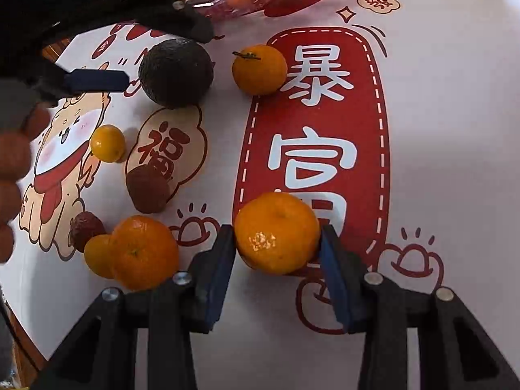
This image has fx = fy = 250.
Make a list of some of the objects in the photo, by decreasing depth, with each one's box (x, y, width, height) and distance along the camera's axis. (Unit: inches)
dark avocado: [139, 38, 74, 71]; 6.1 in
brown lychee: [126, 164, 46, 50]; 5.6 in
brown lychee: [70, 211, 37, 42]; 5.4 in

